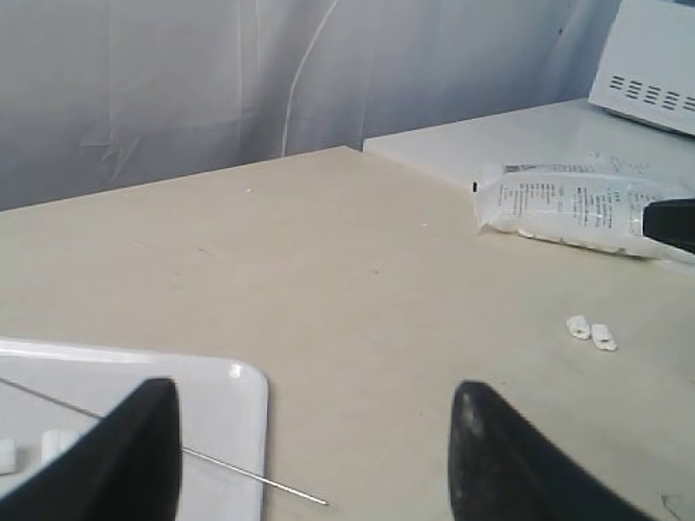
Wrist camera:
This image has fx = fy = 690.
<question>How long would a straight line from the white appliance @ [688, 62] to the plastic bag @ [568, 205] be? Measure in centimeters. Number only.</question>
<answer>80.4</answer>
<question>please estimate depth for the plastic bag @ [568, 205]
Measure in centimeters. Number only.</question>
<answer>86.3</answer>
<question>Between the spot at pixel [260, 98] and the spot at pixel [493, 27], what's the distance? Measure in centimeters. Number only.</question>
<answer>67.0</answer>
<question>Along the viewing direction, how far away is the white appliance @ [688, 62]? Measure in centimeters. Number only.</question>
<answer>145.8</answer>
